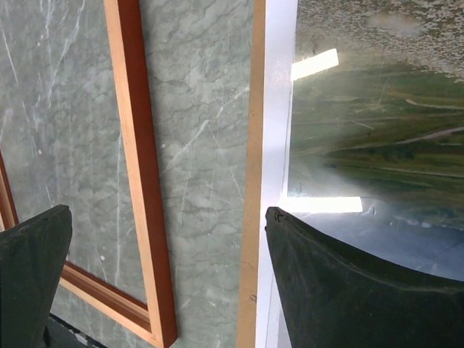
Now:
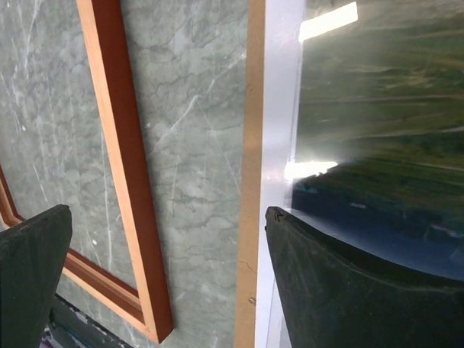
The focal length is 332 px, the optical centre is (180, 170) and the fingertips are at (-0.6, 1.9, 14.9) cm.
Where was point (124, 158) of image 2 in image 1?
[142, 173]
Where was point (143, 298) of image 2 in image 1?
[152, 305]
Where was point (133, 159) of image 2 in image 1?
[149, 174]
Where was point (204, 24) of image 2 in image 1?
[215, 64]
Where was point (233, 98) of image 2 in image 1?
[238, 121]
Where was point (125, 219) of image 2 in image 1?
[138, 229]
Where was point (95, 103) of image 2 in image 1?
[117, 126]
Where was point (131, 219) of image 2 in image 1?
[145, 228]
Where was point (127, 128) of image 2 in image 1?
[145, 148]
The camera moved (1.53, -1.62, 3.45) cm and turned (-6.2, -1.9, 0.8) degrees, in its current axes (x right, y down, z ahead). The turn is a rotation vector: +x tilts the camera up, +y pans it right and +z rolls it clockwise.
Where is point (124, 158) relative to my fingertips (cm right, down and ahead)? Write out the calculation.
In image 1: (142, 173)
Lens distortion: small
Corrected for the turn = (142, 173) rotated by (6.2, 1.9, -0.8) degrees = (153, 137)
Disparity in x = 153 − 124 = 29 px
Pixels from centre = 153 − 180 = -27 px
Depth = (focal length × move right − pixels from centre × move ahead) ÷ disparity = (332 × 1.53 − (-27) × 3.45) ÷ 29 = (507.96 − (-93.15)) ÷ 29 = 601.11 ÷ 29 = 20.7 cm
Right of the camera = (x − centre x) × depth ÷ focal length = (124 − 180) × 20.7 ÷ 332 = -3.5 cm
Down from the camera = (y − centre y) × depth ÷ focal length = (158 − 170) × 20.7 ÷ 332 = -0.7 cm
Offset = (right, down, depth) − fingertips = (-3.5, -0.7, 20.7) − (-0.6, 1.9, 14.9) = (-2.9, -2.6, 5.8) cm
Would the fingertips close on that exact spot? no
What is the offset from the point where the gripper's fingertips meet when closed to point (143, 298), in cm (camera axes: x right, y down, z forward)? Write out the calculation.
In image 1: (152, 305)
Lens distortion: small
Corrected for the turn = (152, 305) rotated by (6.2, 1.9, -0.8) degrees = (165, 265)
Disparity in y = 265 − 298 = -33 px
Pixels from centre = 265 − 170 = 95 px
Depth = (focal length × move down − pixels from centre × move ahead) ÷ disparity = (332 × (-1.62) − 95 × 3.45) ÷ (-33) = (-537.84 − 327.75) ÷ (-33) = -865.59 ÷ (-33) = 26.2 cm
Right of the camera = (x − centre x) × depth ÷ focal length = (143 − 180) × 26.2 ÷ 332 = -2.9 cm
Down from the camera = (y − centre y) × depth ÷ focal length = (298 − 170) × 26.2 ÷ 332 = 10.1 cm
Offset = (right, down, depth) − fingertips = (-2.9, 10.1, 26.2) − (-0.6, 1.9, 14.9) = (-2.3, 8.2, 11.3) cm
Would the fingertips close on that exact spot? no
